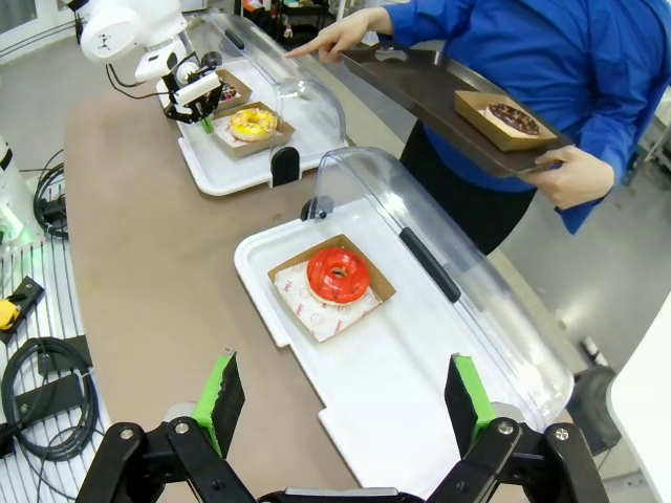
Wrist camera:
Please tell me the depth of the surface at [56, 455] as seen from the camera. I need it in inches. The camera is 17.9 inches from the surface at [56, 455].
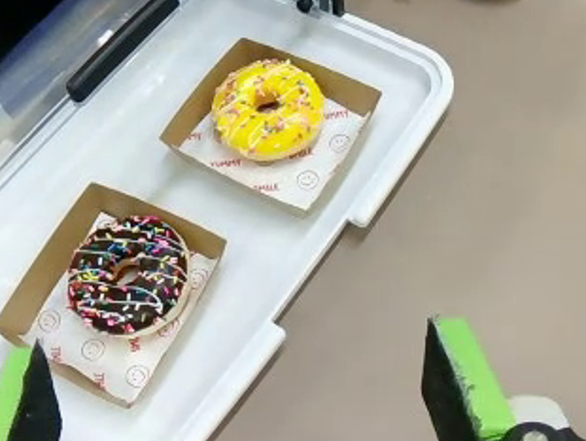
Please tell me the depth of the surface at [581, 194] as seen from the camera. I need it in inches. The camera is 21.2 inches from the surface at [581, 194].
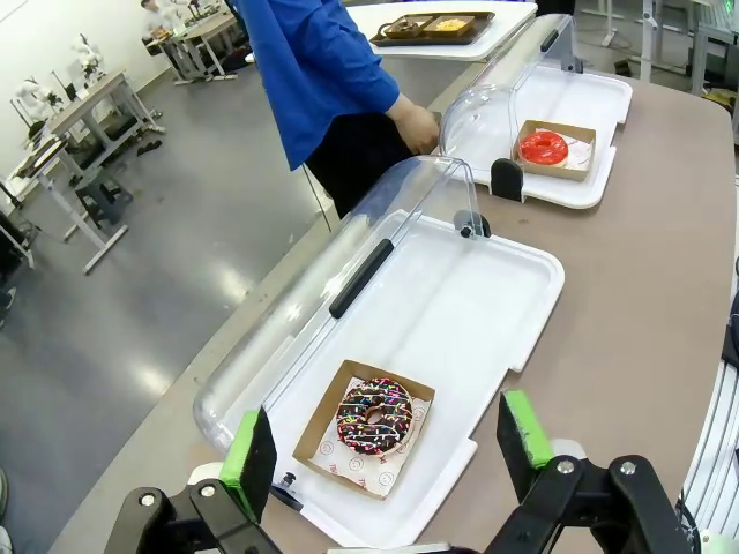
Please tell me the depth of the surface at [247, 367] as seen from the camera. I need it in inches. The camera is 15.1 inches from the surface at [247, 367].
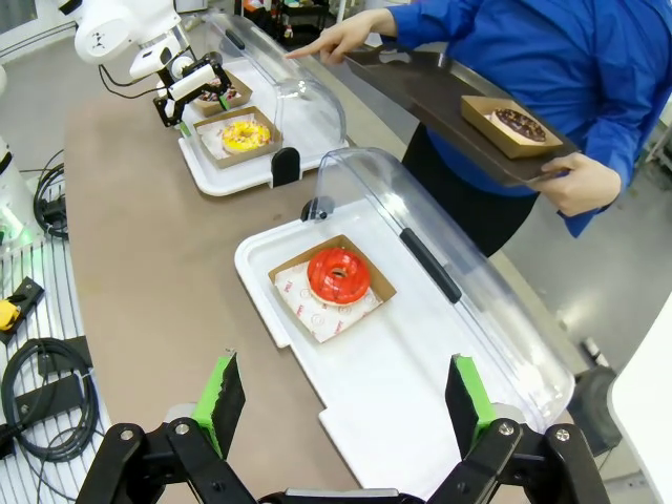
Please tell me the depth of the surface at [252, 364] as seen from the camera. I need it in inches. The camera is 19.1 inches from the surface at [252, 364].
